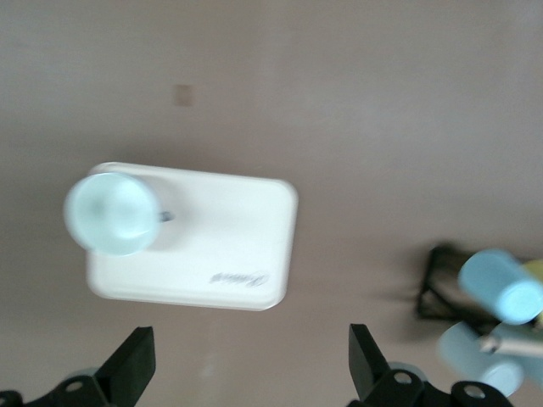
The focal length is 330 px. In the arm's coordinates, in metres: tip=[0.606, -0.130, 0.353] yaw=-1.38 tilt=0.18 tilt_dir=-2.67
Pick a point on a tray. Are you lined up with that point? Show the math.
Tray: at (228, 247)
Going straight down, the gripper lands at: (255, 187)
Gap right in the image: about -0.046 m
Gap up in the image: about -0.097 m
Image right, in the arm's axes = (cos(yaw), sin(yaw)) = (cos(-1.38), sin(-1.38)) = (0.190, -0.982)
Image up, in the arm's axes = (-sin(yaw), cos(yaw)) = (0.982, 0.190)
Move = gap right * image right + gap up * image up = -0.046 * (0.190, -0.982) + (-0.097) * (0.982, 0.190) = (-0.104, 0.027) m
Goal = tip + move = (0.606, -0.130) + (-0.104, 0.027) = (0.502, -0.103) m
Length of the move = sqrt((-0.104)^2 + 0.027^2) = 0.107 m
Lined up (within 0.02 m)? 0.107 >= 0.02, so no
